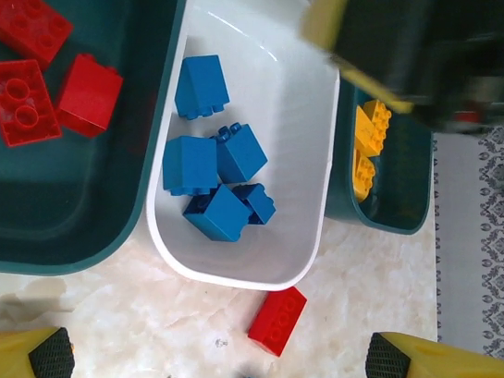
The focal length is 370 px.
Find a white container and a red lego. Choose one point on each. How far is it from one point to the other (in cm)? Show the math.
White container: at (281, 80), depth ≈ 35.9 cm
Red lego: at (276, 318), depth ≈ 34.3 cm
Gap in the image plane ≈ 23.0 cm
Depth gap = 35.9 − 34.3 = 1.6 cm
Straight-line distance = √(gap in the image plane² + depth gap²) = √(23.0² + 1.6²) = 23.1 cm
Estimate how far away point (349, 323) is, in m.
0.443
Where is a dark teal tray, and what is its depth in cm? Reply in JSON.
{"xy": [55, 205], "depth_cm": 24.5}
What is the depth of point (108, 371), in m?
0.269
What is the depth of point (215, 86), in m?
0.288
